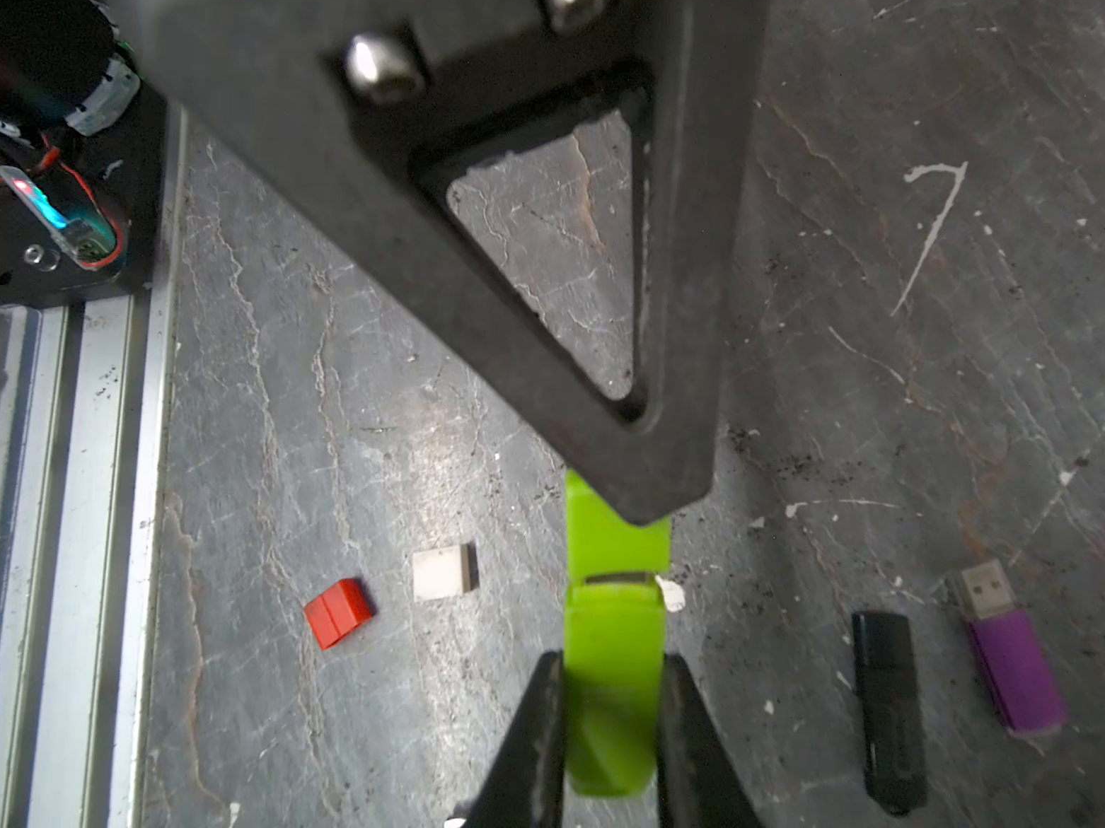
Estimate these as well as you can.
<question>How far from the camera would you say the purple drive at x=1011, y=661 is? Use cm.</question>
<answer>The purple drive at x=1011, y=661 sits about 15.0 cm away.</answer>
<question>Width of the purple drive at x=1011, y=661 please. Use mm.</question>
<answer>I'd put it at 19 mm.</answer>
